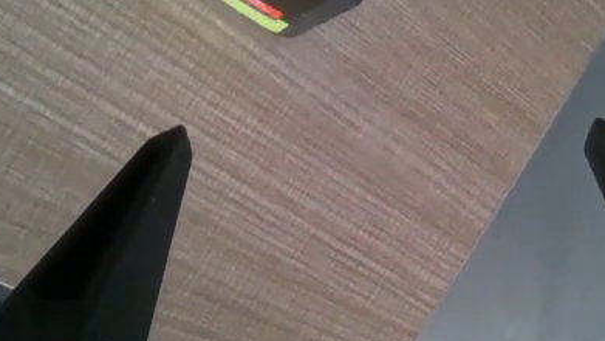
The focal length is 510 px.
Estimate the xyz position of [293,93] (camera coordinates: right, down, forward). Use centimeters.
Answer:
(-0.3, -3.2, 21.0)

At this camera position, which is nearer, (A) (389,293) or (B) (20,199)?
(B) (20,199)

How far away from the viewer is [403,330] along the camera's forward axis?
9.47 inches

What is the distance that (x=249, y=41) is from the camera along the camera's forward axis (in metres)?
0.203

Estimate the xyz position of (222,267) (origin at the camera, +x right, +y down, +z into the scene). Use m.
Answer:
(-0.033, 0.040, 0.214)

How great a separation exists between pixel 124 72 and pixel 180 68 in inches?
0.79

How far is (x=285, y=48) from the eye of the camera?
20.6cm

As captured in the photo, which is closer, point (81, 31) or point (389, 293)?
point (81, 31)

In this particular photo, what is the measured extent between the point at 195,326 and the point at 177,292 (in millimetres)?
17

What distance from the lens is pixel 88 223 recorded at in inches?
3.58

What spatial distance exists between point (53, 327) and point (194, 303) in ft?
0.475

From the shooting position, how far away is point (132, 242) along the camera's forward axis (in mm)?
92

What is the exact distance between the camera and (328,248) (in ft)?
0.732

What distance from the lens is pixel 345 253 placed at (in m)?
0.225

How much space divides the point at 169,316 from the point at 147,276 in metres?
0.123

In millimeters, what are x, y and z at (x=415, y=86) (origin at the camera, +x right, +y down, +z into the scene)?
(50, -38, 221)

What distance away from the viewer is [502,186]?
0.241m

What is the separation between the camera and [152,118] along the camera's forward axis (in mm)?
199

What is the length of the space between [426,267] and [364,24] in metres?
0.116

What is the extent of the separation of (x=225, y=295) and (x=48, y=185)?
0.080 meters
